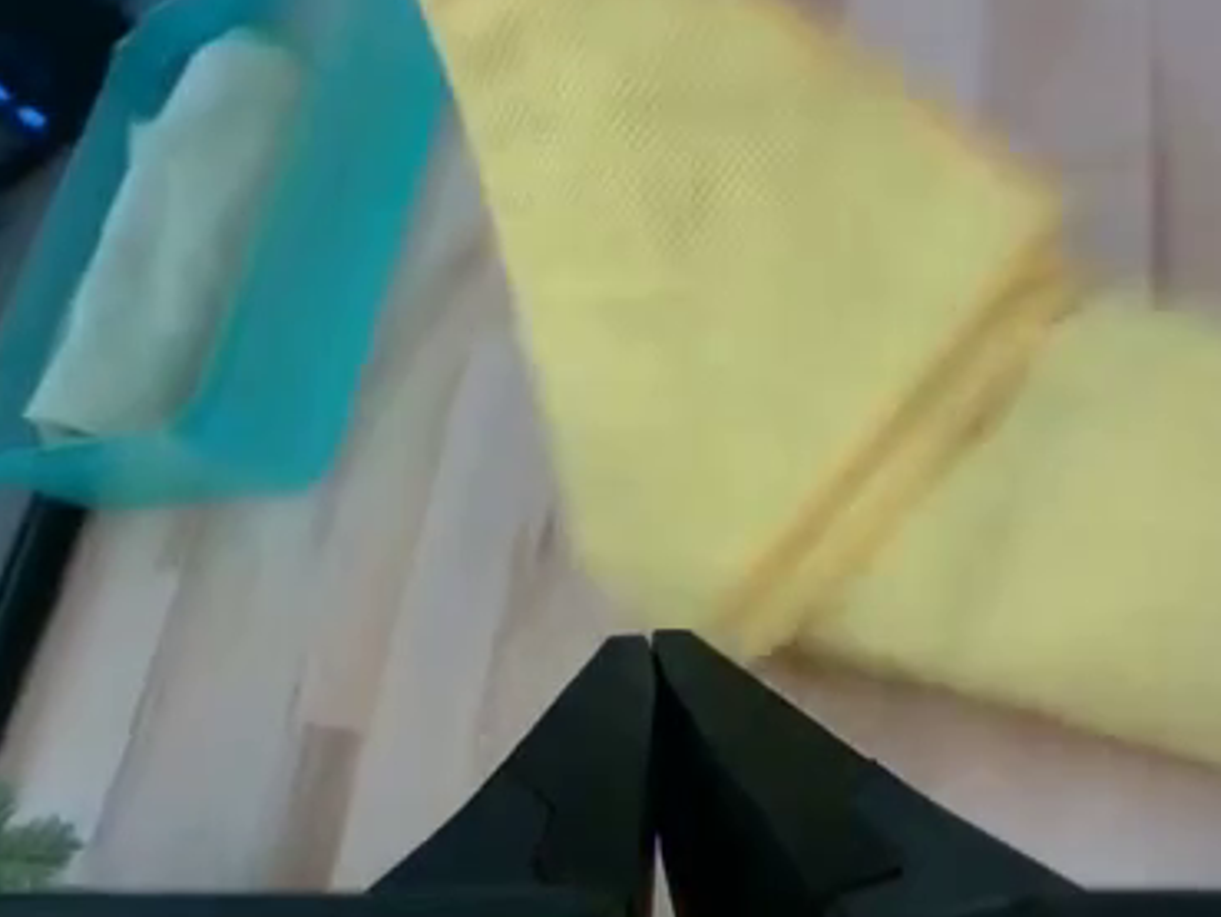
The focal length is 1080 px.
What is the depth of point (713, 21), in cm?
21.3
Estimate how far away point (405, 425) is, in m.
0.383
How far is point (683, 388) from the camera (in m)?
0.225
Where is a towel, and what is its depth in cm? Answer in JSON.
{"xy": [977, 478], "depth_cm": 20.9}
